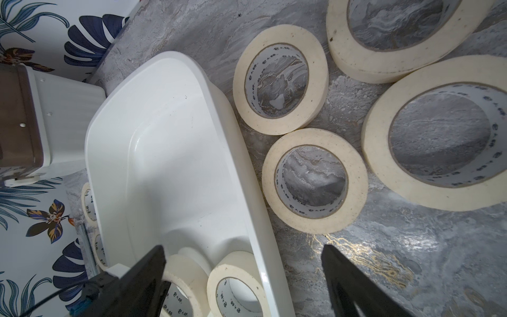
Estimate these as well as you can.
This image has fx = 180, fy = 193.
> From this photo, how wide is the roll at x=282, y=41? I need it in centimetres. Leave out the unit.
11.5
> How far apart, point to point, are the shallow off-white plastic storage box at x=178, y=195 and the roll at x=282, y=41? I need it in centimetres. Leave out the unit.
30.0
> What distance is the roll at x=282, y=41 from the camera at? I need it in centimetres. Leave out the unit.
20.4
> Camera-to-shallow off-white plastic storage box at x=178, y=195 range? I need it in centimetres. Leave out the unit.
35.0
